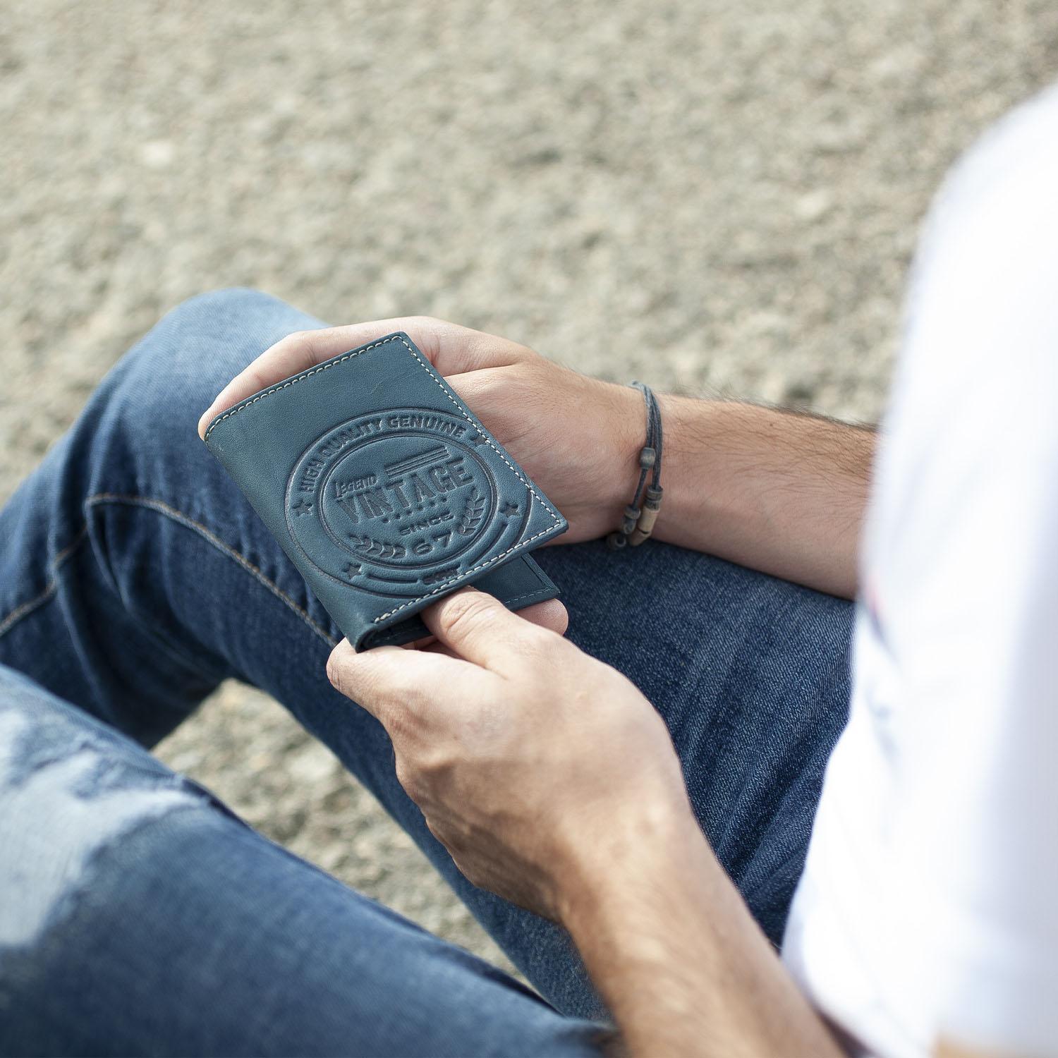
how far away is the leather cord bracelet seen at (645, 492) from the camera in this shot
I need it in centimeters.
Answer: approx. 61.5 cm
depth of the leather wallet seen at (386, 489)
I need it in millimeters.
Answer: approx. 556 mm
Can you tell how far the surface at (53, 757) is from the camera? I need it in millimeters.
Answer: approx. 507 mm
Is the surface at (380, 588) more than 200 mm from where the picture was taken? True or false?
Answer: true
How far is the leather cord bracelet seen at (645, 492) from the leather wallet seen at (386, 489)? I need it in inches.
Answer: approx. 4.4 in
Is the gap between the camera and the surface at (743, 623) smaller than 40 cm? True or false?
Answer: false
